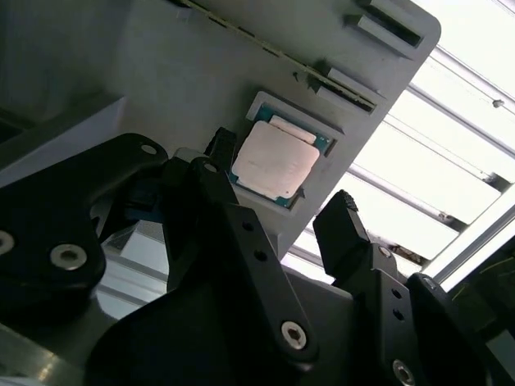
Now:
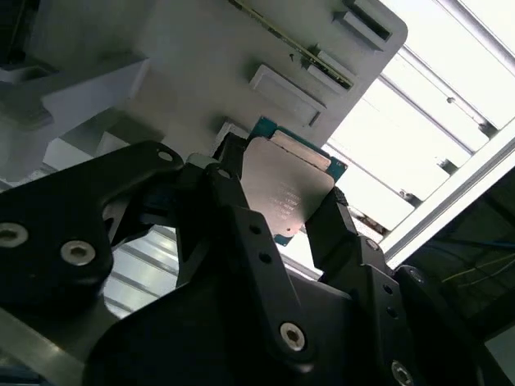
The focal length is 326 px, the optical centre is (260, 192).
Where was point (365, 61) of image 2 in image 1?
[387, 72]
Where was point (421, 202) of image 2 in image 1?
[466, 225]
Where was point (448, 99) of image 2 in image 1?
[495, 102]
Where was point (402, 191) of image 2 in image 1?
[441, 213]
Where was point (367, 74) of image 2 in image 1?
[391, 86]
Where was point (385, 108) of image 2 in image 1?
[416, 123]
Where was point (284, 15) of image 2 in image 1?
[282, 27]
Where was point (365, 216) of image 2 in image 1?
[398, 246]
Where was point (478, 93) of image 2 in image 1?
out of view
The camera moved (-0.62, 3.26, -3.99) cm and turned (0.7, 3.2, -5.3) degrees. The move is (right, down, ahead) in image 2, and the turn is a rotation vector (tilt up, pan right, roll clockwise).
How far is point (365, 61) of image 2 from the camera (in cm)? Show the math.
Same point in image 1: (387, 72)
Lens distortion: small
Corrected for the turn = (387, 72) rotated by (-0.7, -3.2, 5.3) degrees = (376, 90)
Disparity in y = 90 - 61 = 29 px
Pixels from centre = 90 - 192 = -102 px
Depth = (focal length * move down - pixels from centre * move ahead) / disparity = (326 * 3.26 - (-102) * (-3.99)) / 29 = (1062.76 - 406.98) / 29 = 655.78 / 29 = 22.6 cm
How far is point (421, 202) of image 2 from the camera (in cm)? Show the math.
Same point in image 1: (466, 225)
Lens distortion: small
Corrected for the turn = (466, 225) rotated by (-0.7, -3.2, 5.3) degrees = (438, 245)
Disparity in y = 245 - 202 = 43 px
Pixels from centre = 245 - 192 = 53 px
Depth = (focal length * move down - pixels from centre * move ahead) / disparity = (326 * 3.26 - 53 * (-3.99)) / 43 = (1062.76 - (-211.47)) / 43 = 1274.23 / 43 = 29.6 cm
